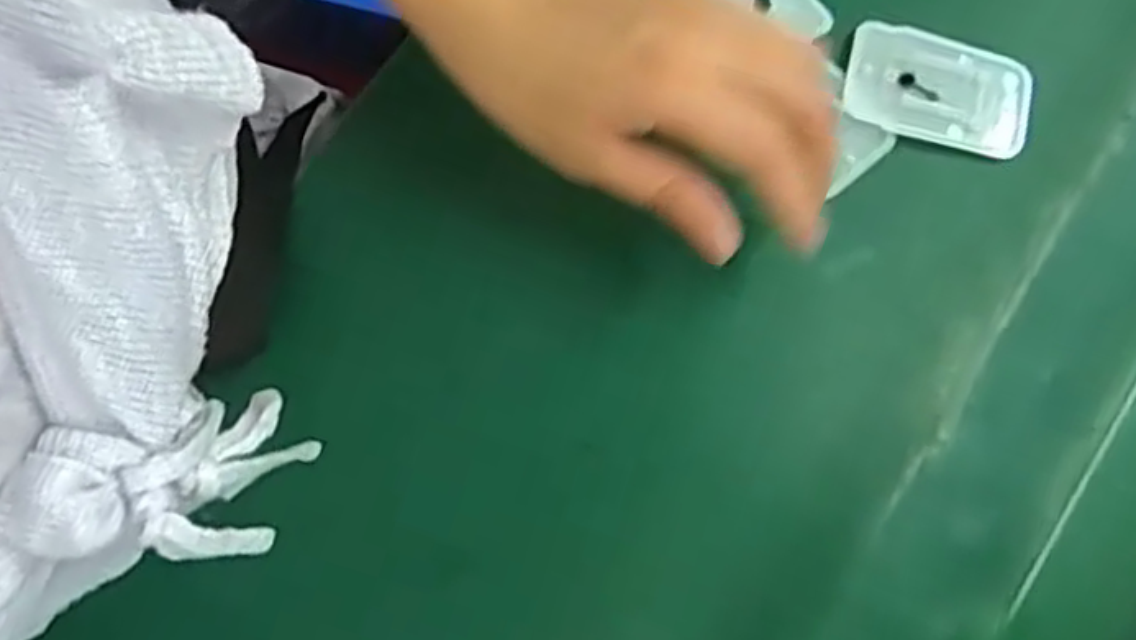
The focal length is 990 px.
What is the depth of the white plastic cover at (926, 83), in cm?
39.0
